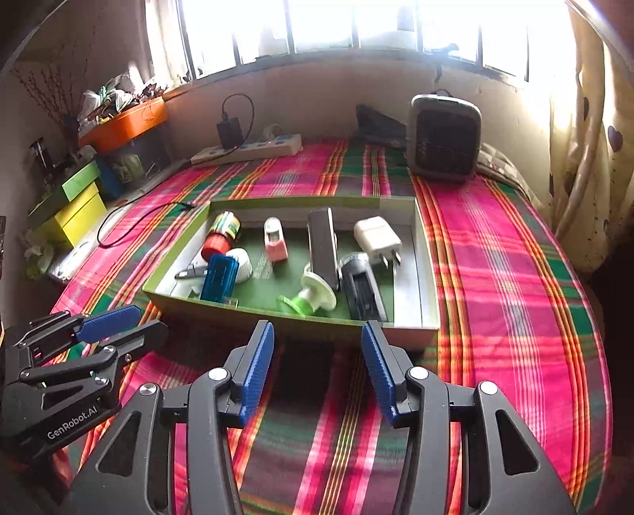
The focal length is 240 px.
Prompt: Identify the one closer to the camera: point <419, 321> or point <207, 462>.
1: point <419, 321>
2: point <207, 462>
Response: 2

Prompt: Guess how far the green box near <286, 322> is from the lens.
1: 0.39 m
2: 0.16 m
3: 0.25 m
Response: 2

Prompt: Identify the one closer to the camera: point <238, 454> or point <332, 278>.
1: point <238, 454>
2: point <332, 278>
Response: 1

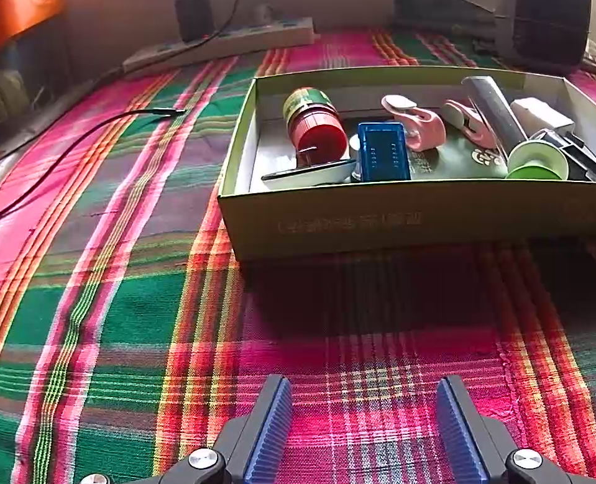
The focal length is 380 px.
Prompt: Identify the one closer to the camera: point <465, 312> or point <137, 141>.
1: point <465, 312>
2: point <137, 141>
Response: 1

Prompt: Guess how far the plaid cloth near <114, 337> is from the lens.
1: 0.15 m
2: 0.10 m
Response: 1

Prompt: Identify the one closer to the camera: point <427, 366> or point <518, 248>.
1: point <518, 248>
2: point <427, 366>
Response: 2

